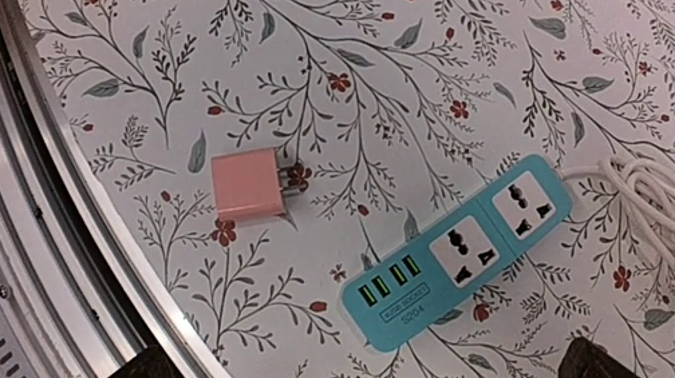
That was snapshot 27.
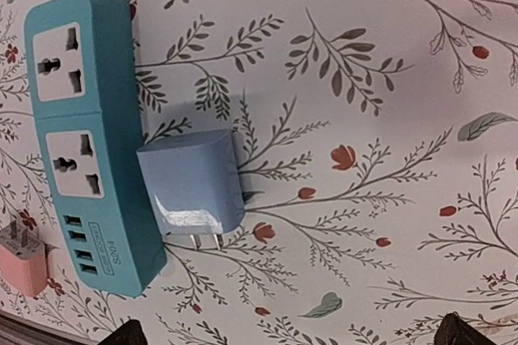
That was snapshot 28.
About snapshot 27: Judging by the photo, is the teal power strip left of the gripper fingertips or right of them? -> right
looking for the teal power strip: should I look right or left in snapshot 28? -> left
